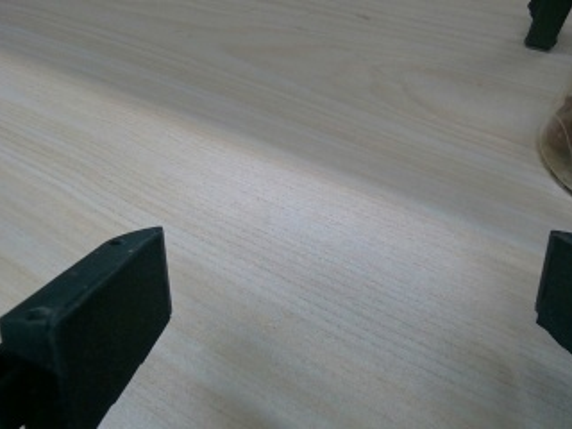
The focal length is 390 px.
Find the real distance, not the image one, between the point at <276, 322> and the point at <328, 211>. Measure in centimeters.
4.3 centimeters
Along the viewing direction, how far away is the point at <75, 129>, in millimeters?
177 millimeters
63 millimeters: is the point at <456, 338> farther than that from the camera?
Yes
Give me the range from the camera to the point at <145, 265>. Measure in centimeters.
7.6 centimeters
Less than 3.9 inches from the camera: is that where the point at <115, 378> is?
Yes
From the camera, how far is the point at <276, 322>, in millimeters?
116 millimeters
